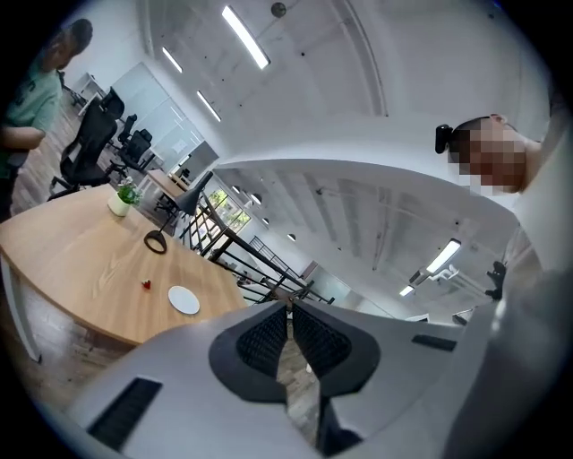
Depth check: which is nearer the camera, the spot at pixel (378,236) or the spot at pixel (375,154)?
the spot at pixel (375,154)
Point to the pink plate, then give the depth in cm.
pink plate not visible
Can the camera see the plate right now?
yep
